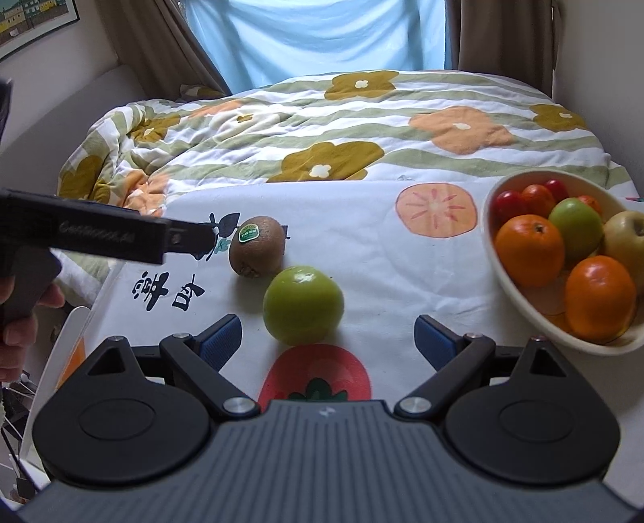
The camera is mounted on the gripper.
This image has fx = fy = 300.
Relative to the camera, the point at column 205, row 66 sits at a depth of 51.6 inches.
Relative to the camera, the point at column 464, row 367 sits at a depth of 2.8 inches.
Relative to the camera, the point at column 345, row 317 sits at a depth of 8.6 inches.
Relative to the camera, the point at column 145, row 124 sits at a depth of 41.5 inches.
